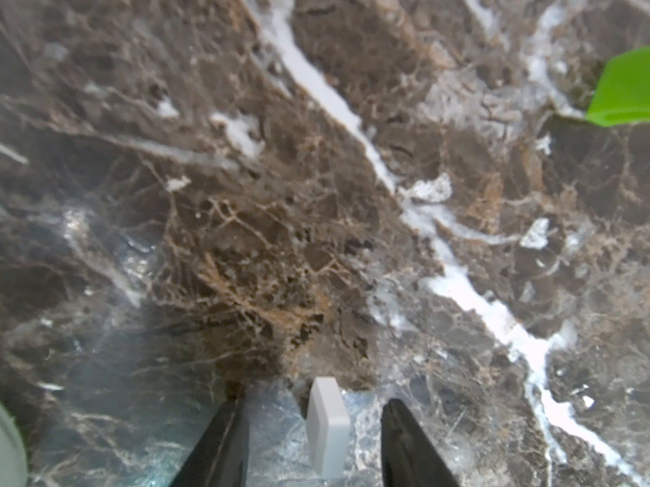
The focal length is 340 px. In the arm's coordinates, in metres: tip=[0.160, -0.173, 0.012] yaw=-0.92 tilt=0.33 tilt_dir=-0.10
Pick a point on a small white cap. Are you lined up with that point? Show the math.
Small white cap: at (325, 427)
Spot straight below the gripper: (311, 417)
Offset right in the picture ≈ 0.002 m
Offset up in the picture ≈ 0.006 m, after correcting for the viewing angle (in raw pixels, the point is below the landing spot)
Picture right, in the arm's axes = (cos(yaw), sin(yaw)) = (cos(-0.92), sin(-0.92)) = (0.606, -0.796)
Picture up, in the arm's axes = (-sin(yaw), cos(yaw)) = (0.796, 0.606)
Move = offset right × picture right + offset up × picture up = 0.002 × (0.606, -0.796) + 0.006 × (0.796, 0.606) = (0.006, 0.002) m
New position = tip + move = (0.160, -0.173) + (0.006, 0.002) = (0.166, -0.171) m
Distance to move = √(0.006² + 0.002²) = 0.006 m
Lined up (within 0.02 m)? 0.006 < 0.02, so yes
